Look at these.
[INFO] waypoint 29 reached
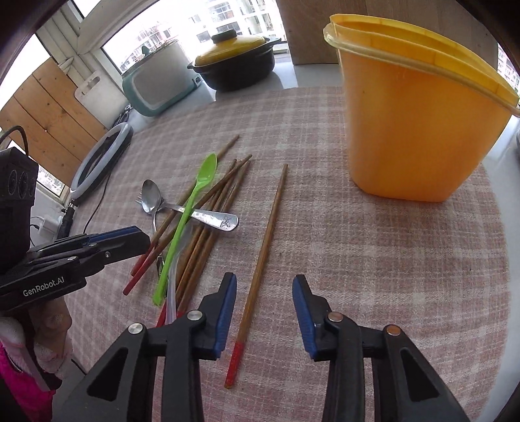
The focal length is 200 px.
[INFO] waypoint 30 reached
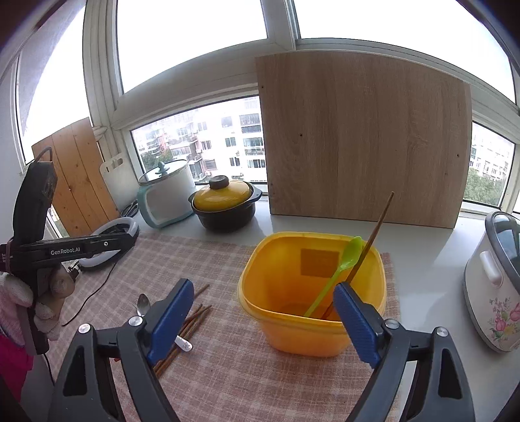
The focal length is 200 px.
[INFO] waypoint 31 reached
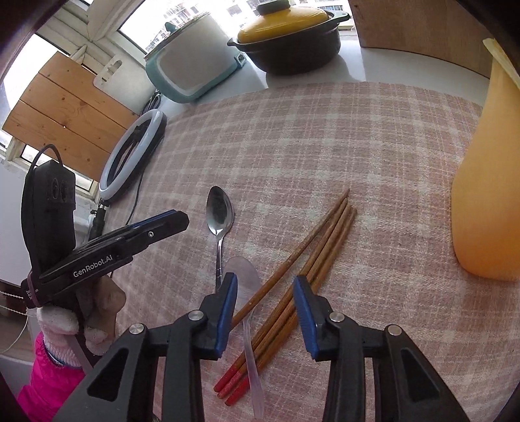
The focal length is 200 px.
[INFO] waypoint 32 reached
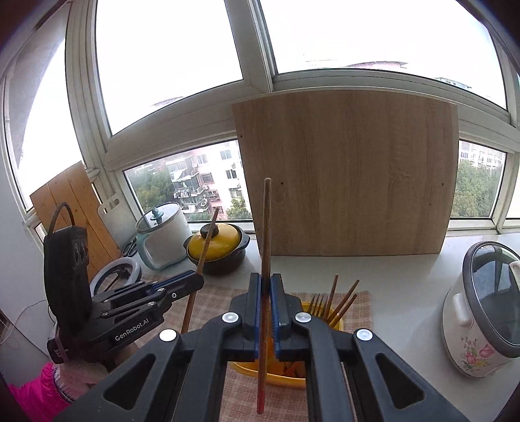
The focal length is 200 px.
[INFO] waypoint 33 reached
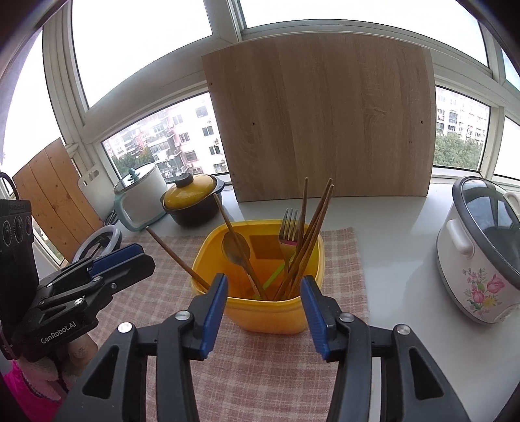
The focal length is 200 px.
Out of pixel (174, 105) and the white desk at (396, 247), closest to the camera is the white desk at (396, 247).
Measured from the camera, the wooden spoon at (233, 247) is 27.5 cm away.
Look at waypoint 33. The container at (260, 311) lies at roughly 17.4 cm from the camera.
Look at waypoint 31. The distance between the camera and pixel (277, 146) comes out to 20.4 cm.
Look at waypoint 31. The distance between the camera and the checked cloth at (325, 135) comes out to 18.2 cm.
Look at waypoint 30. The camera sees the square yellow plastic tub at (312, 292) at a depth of 28.3 cm.
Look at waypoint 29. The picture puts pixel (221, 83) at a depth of 30.6 cm.
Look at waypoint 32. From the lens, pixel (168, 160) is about 63.5 cm away.
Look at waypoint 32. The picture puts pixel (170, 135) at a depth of 49.7 cm.
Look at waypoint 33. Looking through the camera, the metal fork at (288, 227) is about 24.0 cm away.
